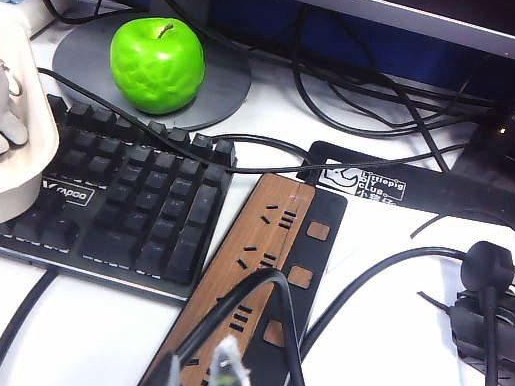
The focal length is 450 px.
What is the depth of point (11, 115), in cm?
31.6
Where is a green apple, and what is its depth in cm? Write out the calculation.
Location: (157, 64)
Endpoints: (157, 18), (157, 113)
Apparent size = 113 − 18 = 95 px
Real size ≈ 8.0 cm
Distance from the camera = focal length × real size / apparent size = 450 × 8.0 / 95 = 37.9 cm
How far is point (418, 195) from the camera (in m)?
0.403
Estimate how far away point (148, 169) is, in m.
0.333
